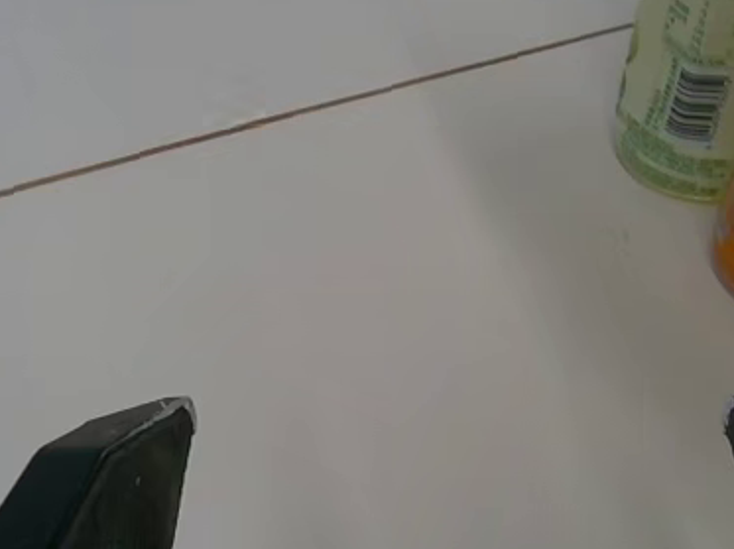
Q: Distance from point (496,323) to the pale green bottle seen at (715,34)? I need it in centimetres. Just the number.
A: 10.6
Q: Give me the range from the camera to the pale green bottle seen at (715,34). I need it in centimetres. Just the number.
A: 22.9
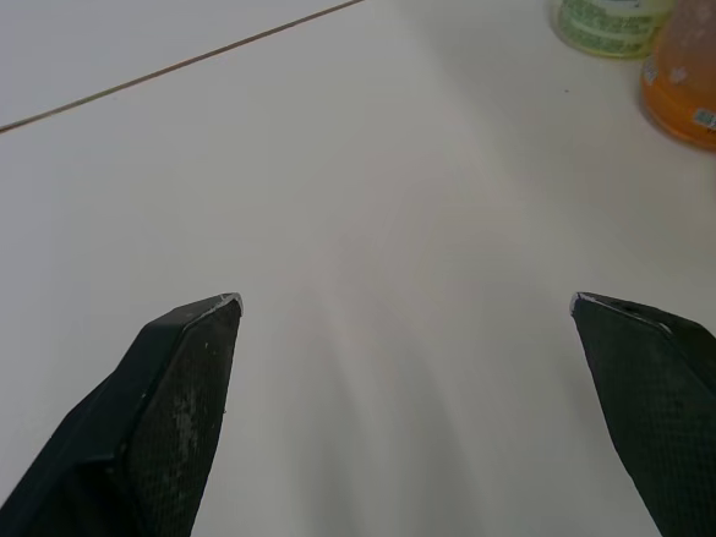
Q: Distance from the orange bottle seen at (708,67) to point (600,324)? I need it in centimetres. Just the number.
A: 12.8
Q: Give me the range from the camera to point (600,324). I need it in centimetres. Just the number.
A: 9.0
